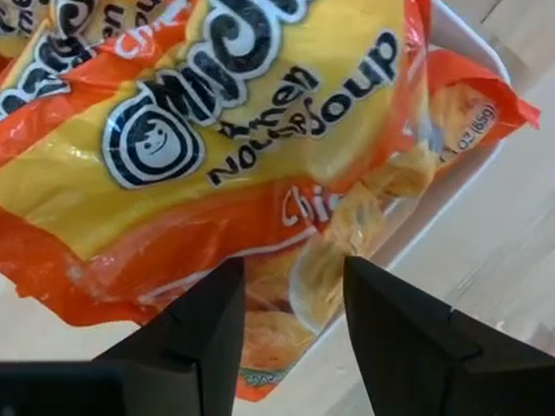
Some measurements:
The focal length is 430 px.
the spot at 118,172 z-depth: 3.3 inches
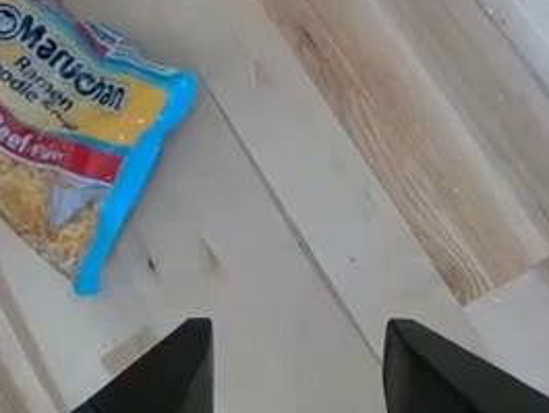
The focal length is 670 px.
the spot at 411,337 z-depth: 3.9 inches
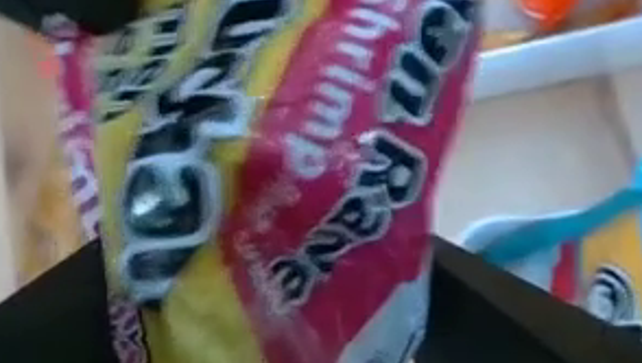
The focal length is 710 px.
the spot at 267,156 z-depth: 3.0 inches
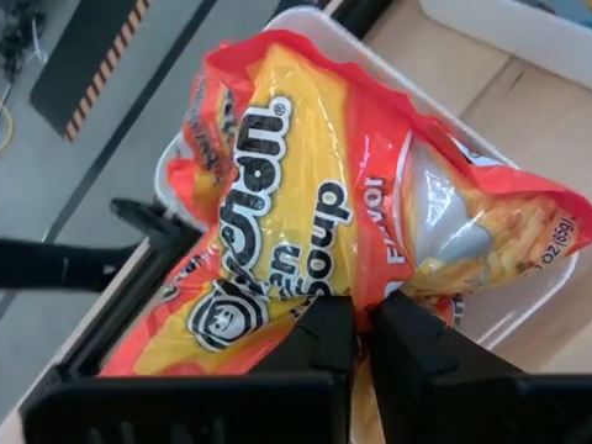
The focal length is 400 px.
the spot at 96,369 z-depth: 14.3 inches
